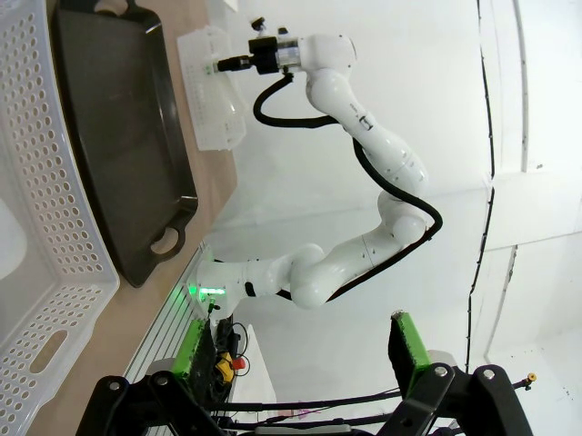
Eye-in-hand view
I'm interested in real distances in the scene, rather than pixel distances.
Question: Length of the straight line joining the spot at (x=486, y=329) and the spot at (x=492, y=270)?
Answer: 1.9 ft

Question: How much distance separates the camera from the spot at (x=492, y=270)?
Answer: 5.9 ft

Question: The spot at (x=569, y=211) is how far from the camera?
Answer: 5.0 ft

